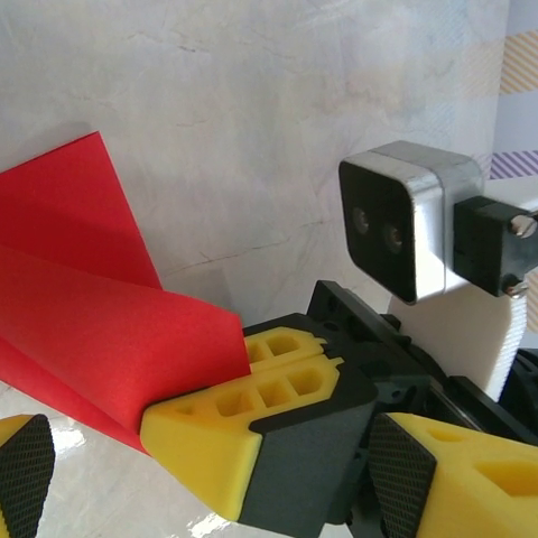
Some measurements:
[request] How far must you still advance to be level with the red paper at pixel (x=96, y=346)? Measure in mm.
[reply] The red paper at pixel (x=96, y=346): 30 mm.
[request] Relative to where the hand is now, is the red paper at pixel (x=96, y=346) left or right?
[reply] The red paper at pixel (x=96, y=346)? left.
